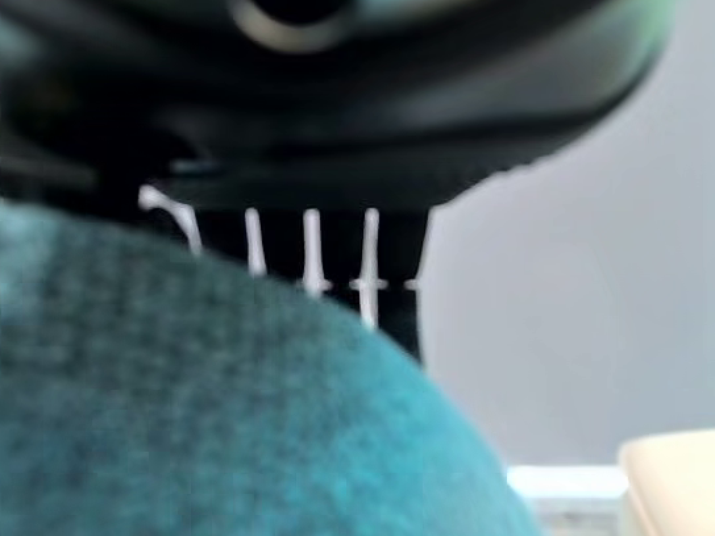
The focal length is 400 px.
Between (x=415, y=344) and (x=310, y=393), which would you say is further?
(x=415, y=344)

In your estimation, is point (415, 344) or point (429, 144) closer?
point (429, 144)

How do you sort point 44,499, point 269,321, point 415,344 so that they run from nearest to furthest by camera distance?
1. point 44,499
2. point 269,321
3. point 415,344

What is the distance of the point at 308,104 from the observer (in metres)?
0.058

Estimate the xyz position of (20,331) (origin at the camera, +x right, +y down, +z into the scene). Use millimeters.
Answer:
(-44, 8, 49)

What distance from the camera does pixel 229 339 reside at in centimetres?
6.0

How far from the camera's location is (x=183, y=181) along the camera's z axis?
0.067 metres

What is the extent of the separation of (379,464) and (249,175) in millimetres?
52

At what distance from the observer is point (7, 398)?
0.045 metres

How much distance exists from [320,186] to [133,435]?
0.169 ft

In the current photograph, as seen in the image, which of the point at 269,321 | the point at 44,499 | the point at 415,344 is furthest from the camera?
the point at 415,344

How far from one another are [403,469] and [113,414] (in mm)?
43

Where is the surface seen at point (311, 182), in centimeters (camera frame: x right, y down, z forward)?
(-0.9, -1.6, 7.5)

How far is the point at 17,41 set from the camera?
47 millimetres

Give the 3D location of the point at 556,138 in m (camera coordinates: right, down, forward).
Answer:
(0.035, -0.022, 0.073)

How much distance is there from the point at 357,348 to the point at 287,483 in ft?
0.081

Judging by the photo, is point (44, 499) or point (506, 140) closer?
point (44, 499)

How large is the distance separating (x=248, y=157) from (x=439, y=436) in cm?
5.7

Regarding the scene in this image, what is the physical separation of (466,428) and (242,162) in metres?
0.064

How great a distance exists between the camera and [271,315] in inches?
2.52

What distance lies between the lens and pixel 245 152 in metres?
0.062

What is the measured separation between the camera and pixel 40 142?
0.054 meters

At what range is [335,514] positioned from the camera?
5.4cm
